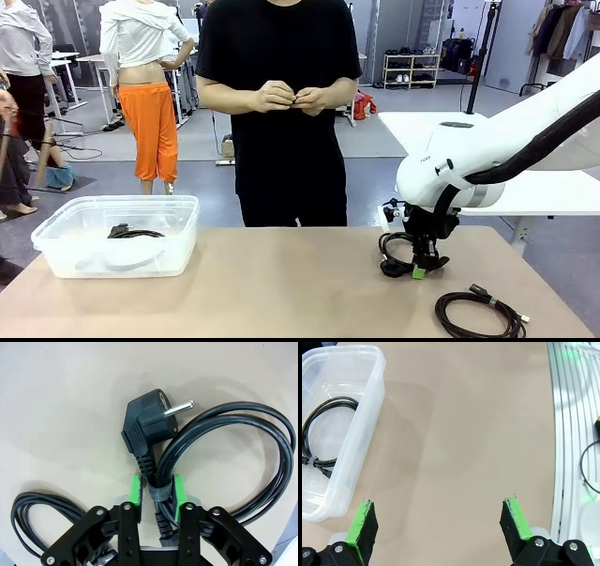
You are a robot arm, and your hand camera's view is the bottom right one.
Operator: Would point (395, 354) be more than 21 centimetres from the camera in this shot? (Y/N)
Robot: Y
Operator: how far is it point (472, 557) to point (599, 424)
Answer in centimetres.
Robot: About 58.6 centimetres
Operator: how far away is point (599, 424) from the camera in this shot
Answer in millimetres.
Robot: About 615 millimetres
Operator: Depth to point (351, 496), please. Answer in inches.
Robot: About 15.1 inches
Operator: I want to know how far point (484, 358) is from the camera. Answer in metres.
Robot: About 0.527 metres
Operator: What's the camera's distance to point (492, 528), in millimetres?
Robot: About 376 millimetres
